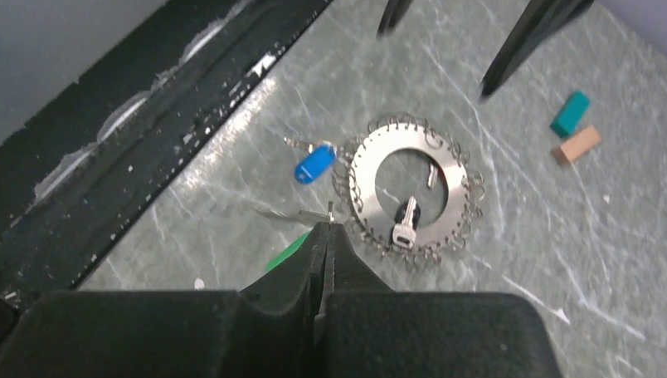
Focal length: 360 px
| the spot at pixel (42, 50) camera distance (cm) | 32.0 |
| the spot at pixel (150, 268) to the spot at pixel (180, 10) dist (cm) | 25.4 |
| greater camera distance (the spot at pixel (150, 268), the spot at pixel (287, 299)) | spot at pixel (150, 268) |
| range to the spot at pixel (242, 221) (cm) | 33.1 |
